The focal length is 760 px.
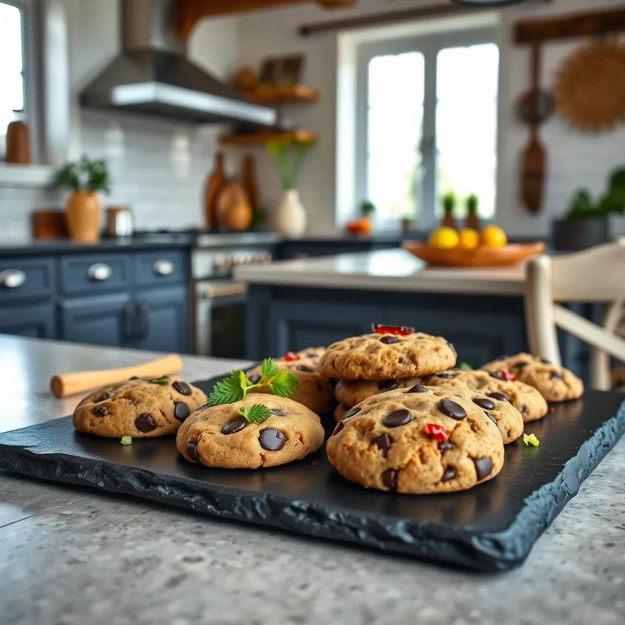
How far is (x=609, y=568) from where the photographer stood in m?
0.52

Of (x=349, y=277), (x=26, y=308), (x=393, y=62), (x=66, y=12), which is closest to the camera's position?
(x=349, y=277)

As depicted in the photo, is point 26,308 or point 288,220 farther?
point 288,220

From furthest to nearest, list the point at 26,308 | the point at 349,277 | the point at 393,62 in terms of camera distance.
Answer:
the point at 393,62 > the point at 26,308 > the point at 349,277

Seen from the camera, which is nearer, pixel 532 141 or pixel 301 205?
pixel 532 141

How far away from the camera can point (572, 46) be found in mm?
4800

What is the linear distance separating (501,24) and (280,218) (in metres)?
2.02

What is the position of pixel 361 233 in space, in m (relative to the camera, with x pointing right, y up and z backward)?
(0.35, 0.57, -5.54)

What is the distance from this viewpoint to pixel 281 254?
5.36m

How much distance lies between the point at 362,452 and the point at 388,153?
5321mm

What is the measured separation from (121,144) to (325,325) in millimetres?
3040

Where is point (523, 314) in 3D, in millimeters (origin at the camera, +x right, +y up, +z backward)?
(580, -6, -2096)

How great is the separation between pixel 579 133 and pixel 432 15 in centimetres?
128

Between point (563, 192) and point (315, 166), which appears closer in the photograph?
point (563, 192)

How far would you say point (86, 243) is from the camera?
386 cm

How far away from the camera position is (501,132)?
5.07 meters

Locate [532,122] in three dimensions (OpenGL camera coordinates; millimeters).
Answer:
(1416, 1226, -4924)

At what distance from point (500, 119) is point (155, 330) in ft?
8.72

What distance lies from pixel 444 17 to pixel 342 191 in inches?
55.4

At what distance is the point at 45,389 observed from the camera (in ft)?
3.56

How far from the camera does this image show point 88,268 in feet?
12.3

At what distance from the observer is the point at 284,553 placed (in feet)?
1.80

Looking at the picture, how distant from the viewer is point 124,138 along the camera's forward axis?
16.2 ft
